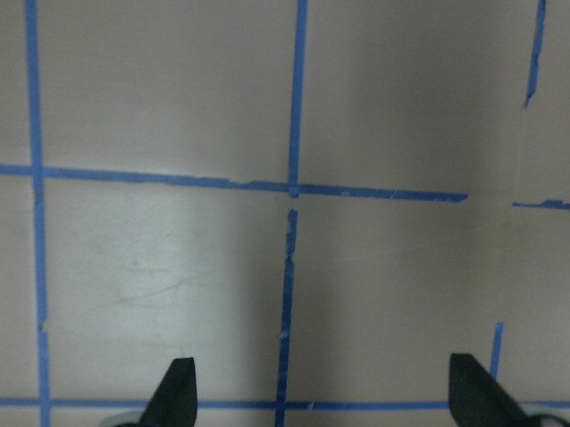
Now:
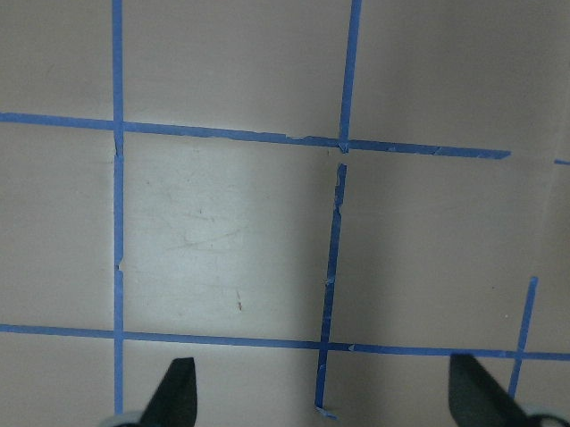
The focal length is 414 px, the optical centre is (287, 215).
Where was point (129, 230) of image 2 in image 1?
[54, 287]
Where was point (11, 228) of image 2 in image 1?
out of view
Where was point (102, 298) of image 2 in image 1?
[24, 364]
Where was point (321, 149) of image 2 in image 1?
[269, 194]
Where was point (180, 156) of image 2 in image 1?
[110, 204]
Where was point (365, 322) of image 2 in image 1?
[322, 378]
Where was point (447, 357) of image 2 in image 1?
[409, 410]
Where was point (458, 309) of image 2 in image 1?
[420, 359]
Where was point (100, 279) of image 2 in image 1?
[21, 342]
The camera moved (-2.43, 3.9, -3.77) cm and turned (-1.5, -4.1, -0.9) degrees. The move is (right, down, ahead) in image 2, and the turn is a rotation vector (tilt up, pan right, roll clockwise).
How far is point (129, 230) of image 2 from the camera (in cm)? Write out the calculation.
Same point in image 1: (54, 287)
Lens distortion: small
Corrected for the turn = (54, 287) rotated by (1.5, 4.1, 0.9) degrees = (91, 270)
Disparity in y = 270 - 230 = 40 px
Pixels from centre = 270 - 215 = 55 px
Depth = (focal length * move down - pixels from centre * move ahead) / disparity = (414 * 3.9 - 55 * (-3.77)) / 40 = (1614.6 - (-207.35)) / 40 = 1821.95 / 40 = 45.5 cm
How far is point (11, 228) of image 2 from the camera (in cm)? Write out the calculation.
Same point in image 1: out of view, so can't triangulate
Depth ~ 45.7 cm
